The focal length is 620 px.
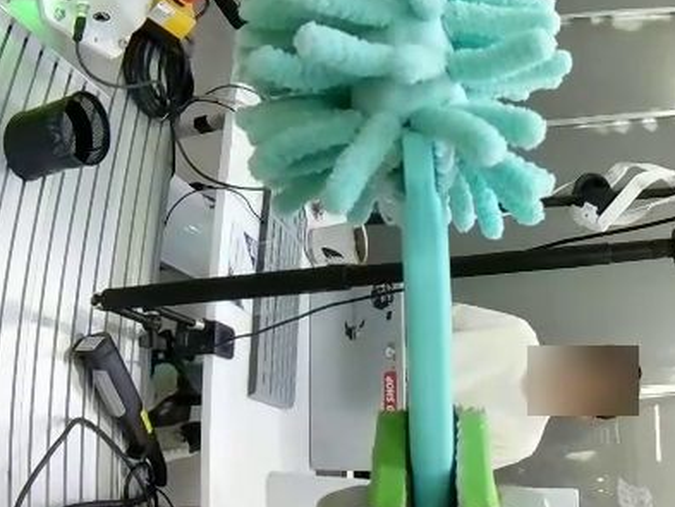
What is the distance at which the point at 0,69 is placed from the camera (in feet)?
2.027

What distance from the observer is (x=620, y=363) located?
156.0cm

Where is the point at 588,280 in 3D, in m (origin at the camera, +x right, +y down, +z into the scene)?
(1.000, 0.106, 2.349)

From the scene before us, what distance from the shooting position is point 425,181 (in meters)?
0.129

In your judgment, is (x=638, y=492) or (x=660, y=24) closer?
(x=638, y=492)

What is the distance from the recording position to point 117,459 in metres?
0.751

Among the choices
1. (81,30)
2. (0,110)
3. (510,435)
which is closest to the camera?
(0,110)

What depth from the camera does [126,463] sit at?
0.759 metres

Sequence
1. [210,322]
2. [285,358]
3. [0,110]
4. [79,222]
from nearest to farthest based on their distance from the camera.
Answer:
[0,110]
[79,222]
[210,322]
[285,358]

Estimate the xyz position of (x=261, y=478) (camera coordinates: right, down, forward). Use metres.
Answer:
(-0.120, 0.341, 0.905)

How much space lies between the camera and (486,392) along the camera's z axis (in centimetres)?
160.7

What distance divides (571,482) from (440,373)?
7.903ft

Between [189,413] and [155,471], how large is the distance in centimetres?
9.6

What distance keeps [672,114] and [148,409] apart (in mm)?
2453

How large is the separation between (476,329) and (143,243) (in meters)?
1.065

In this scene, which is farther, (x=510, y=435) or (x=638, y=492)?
(x=638, y=492)

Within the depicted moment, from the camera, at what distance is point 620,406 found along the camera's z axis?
1.461m

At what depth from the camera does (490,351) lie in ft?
5.385

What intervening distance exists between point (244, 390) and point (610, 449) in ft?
5.992

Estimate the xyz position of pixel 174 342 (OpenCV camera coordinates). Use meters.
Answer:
(-0.223, 0.119, 0.823)

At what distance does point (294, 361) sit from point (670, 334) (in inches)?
70.43

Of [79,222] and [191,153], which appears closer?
[79,222]

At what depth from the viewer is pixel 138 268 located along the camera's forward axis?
2.796 feet
